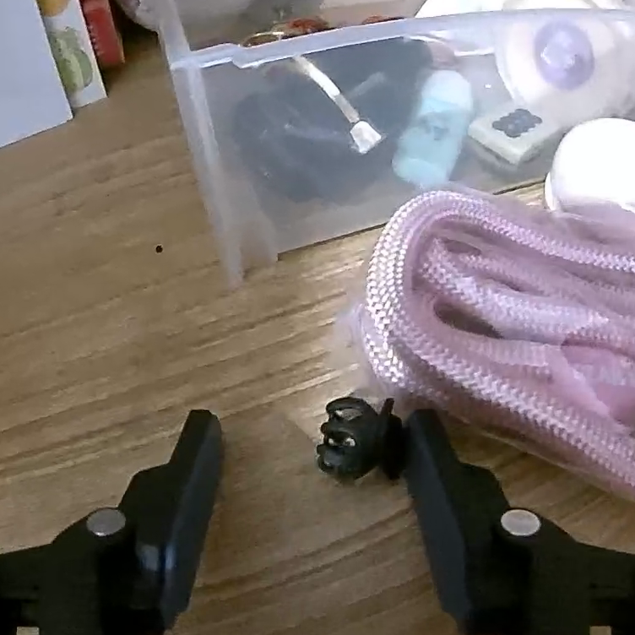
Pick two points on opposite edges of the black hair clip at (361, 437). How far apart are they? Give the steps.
Actual span ~ 1.9 cm
Edges: (360, 479), (363, 399)
Apparent span = sqrt((363 - 360)**2 + (479 - 399)**2) = 80 px
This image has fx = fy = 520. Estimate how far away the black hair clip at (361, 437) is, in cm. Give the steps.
Distance = focal length * actual span / apparent span = 520 * 1.9 / 80 = 12.3 cm
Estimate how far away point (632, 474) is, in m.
0.093
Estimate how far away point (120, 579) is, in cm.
6.7
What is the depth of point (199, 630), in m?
0.100
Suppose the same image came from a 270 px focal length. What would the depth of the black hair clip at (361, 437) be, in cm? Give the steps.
Distance = focal length * actual span / apparent span = 270 * 1.9 / 80 = 6.4 cm
